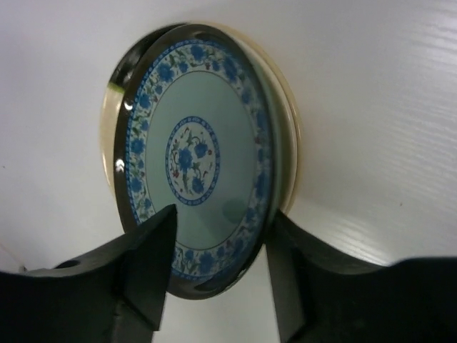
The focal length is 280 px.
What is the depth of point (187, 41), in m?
0.149
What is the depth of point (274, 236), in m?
0.123
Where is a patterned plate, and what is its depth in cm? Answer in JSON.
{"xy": [194, 141], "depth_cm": 16.0}
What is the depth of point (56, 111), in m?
0.279
